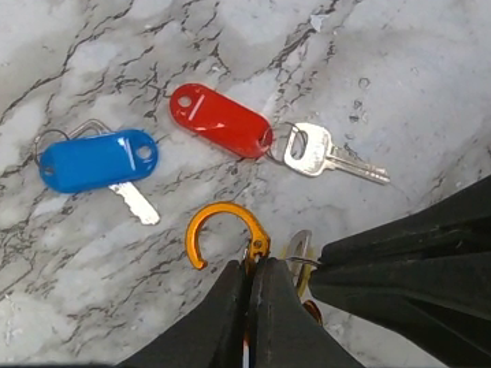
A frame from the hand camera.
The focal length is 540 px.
After turning the image 90 degrees clockwise, is the glossy blue-tagged key @ (103,160) above or below the red-tagged key @ (203,110)?
Above.
Say someone nudges the glossy blue-tagged key @ (103,160) straight away from the middle of the picture. Would it slide left or right?
Left.
